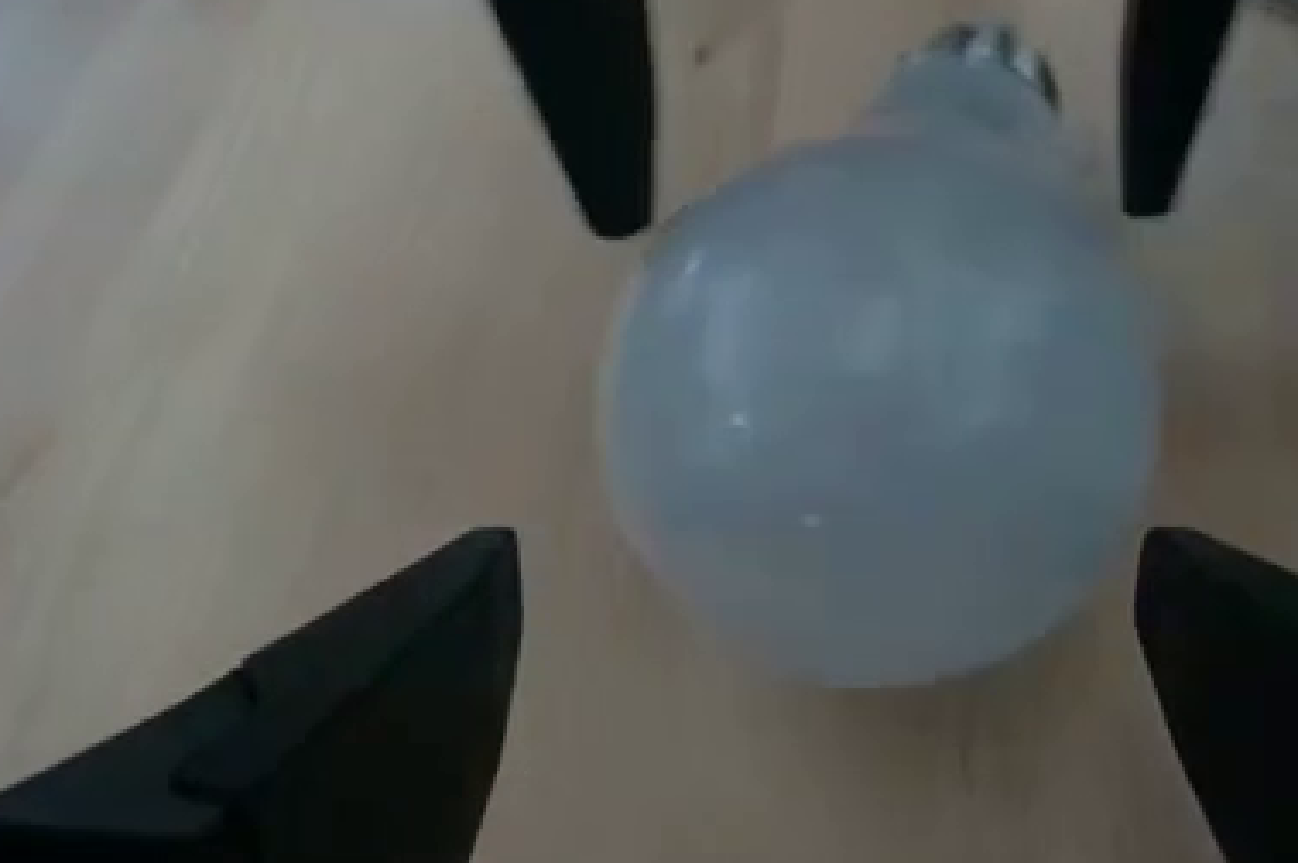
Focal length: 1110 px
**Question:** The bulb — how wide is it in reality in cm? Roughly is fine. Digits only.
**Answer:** 5

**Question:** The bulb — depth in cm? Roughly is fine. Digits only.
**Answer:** 9

